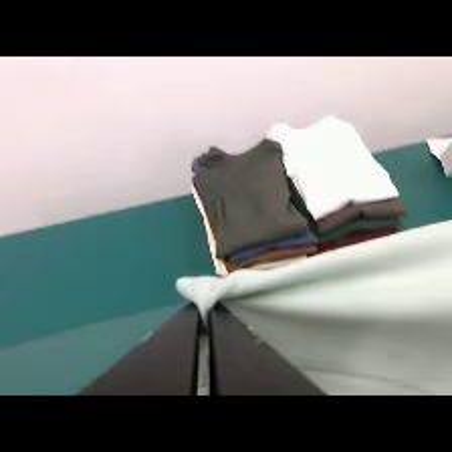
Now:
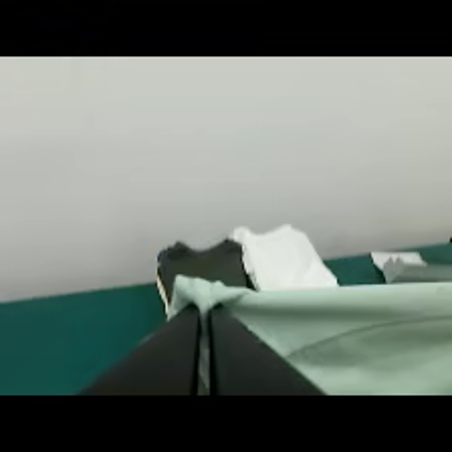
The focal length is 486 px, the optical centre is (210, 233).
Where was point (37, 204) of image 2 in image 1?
[56, 121]
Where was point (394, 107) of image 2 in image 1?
out of view
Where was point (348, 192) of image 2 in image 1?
[400, 73]
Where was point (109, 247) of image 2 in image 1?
[140, 160]
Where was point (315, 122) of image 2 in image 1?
out of view
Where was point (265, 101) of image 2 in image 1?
out of view
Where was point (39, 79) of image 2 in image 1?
out of view
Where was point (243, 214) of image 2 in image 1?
[280, 111]
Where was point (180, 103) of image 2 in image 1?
out of view
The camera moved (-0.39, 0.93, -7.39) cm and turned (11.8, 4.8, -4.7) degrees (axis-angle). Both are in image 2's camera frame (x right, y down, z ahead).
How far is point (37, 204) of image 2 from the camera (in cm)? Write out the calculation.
Same point in image 1: (56, 121)
Lens distortion: small
With the camera's turn undone = (56, 121) rotated by (-11.8, -4.8, 4.7) degrees = (21, 207)
Shift in x = 21 - 37 = -16 px
Pixels from centre = 21 - 210 = -189 px
Depth = (focal length × move right - pixels from centre × move ahead) / shift = (486 × (-0.39) - (-189) × (-7.39)) / (-16) = (-189.54 - 1396.71) / (-16) = -1586.25 / (-16) = 99.1 cm
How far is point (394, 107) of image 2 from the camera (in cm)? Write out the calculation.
Same point in image 1: out of view, so can't triangulate
Depth by eye ≈ 111.5 cm
